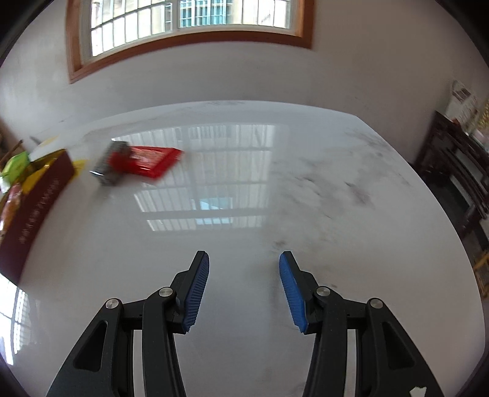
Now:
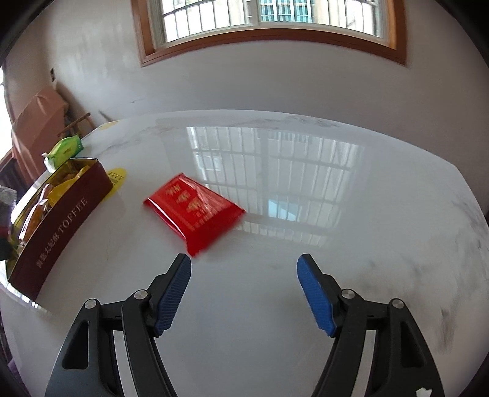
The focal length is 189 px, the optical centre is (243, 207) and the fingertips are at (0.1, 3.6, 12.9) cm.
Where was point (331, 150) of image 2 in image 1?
[249, 135]
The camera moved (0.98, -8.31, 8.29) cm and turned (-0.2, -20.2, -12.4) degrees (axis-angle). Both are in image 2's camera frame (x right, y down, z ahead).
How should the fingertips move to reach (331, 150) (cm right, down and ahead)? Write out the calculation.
In image 1: (249, 135)
Lens distortion: too large to triangulate
Depth ≈ 25.3 cm
Right of the camera ≈ 13.3 cm
Down from the camera ≈ -8.6 cm
From the fingertips = (right, down, depth) - fingertips = (13.3, -8.6, 25.3) - (0.1, 3.6, 12.9) = (13.2, -12.2, 12.4) cm
Would the fingertips close on that exact spot? no
